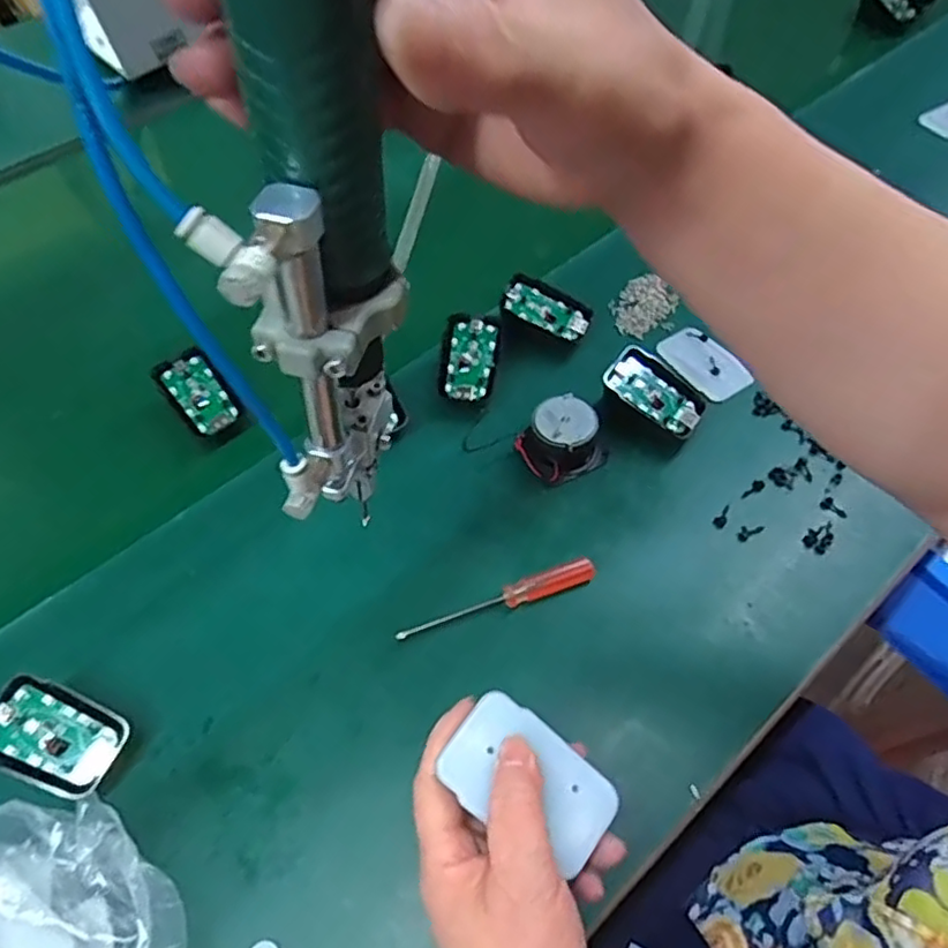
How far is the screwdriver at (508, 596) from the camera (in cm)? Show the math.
Opposite edges: (395, 638), (595, 567)
Actual span parallel to the image plane ~ 13.0 cm
Span in the image = sqrt((595 - 395)**2 + (638 - 567)**2) = 212 px
Focal length ~ 690 px
Distance = focal length * actual span / span in the image = 690 * 13.0 / 212 = 42.3 cm
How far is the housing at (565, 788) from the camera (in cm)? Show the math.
Opposite edges: (455, 731), (605, 834)
Actual span parallel to the image plane ~ 7.5 cm
Span in the image = sqrt((605 - 455)**2 + (834 - 731)**2) = 182 px
Distance = focal length * actual span / span in the image = 690 * 7.5 / 182 = 28.4 cm
